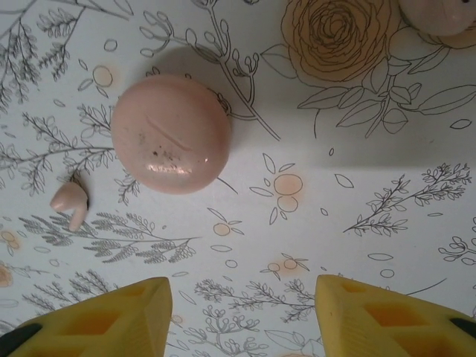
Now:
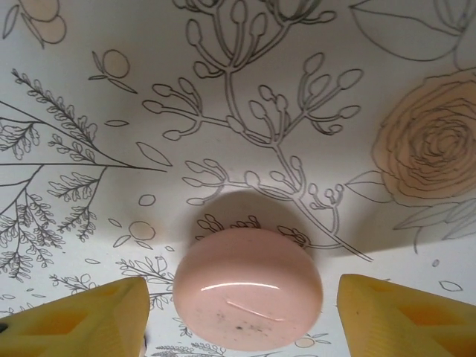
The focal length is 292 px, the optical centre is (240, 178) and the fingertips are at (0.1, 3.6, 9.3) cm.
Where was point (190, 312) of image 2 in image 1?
[119, 130]
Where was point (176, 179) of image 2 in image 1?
[135, 28]
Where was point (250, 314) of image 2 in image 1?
[164, 138]
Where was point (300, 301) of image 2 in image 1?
[205, 134]
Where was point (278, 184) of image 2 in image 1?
[210, 46]
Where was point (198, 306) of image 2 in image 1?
[126, 123]
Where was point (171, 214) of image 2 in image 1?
[127, 63]
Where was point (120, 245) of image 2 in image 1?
[84, 89]
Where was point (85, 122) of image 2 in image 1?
out of view
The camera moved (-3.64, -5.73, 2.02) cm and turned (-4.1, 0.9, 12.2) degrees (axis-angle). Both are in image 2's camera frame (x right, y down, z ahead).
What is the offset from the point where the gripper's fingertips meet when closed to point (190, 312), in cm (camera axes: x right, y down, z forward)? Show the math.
Match in image 1: (119, 130)
Lens distortion: small
Without the rotation = (119, 130) rotated by (4.1, -0.9, -12.2) degrees = (102, 136)
Parallax in y = 136 - 312 = -176 px
Pixels from centre = 136 - 178 = -42 px
Depth = (focal length · move down - pixels from centre · move ahead) / parallax = (292 · (-5.73) - (-42) · 2.02) / (-176) = (-1673.16 - (-84.84)) / (-176) = -1588.32 / (-176) = 9.0 cm
Right of the camera = (x - centre x) · depth / focal length = (190 - 240) · 9.0 / 292 = -1.5 cm
Down from the camera = (y - centre y) · depth / focal length = (312 - 178) · 9.0 / 292 = 4.1 cm
From the fingertips = (right, down, depth) - fingertips = (-1.5, 4.1, 9.0) - (0.1, 3.6, 9.3) = (-1.6, 0.5, -0.3) cm
Between the fingers? yes
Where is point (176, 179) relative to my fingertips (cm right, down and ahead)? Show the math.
Match in image 1: (135, 28)
Lens distortion: small
Without the rotation = (135, 28) rotated by (4.1, -0.9, -12.2) degrees = (93, 27)
Parallax in y = 27 - 179 = -152 px
Pixels from centre = 27 - 178 = -151 px
Depth = (focal length · move down - pixels from centre · move ahead) / parallax = (292 · (-5.73) - (-151) · 2.02) / (-152) = (-1673.16 - (-305.02)) / (-152) = -1368.14 / (-152) = 9.0 cm
Right of the camera = (x - centre x) · depth / focal length = (176 - 240) · 9.0 / 292 = -2.0 cm
Down from the camera = (y - centre y) · depth / focal length = (179 - 178) · 9.0 / 292 = 0.0 cm
From the fingertips = (right, down, depth) - fingertips = (-2.0, 0.0, 9.0) - (0.1, 3.6, 9.3) = (-2.1, -3.6, -0.3) cm
Between the fingers? no
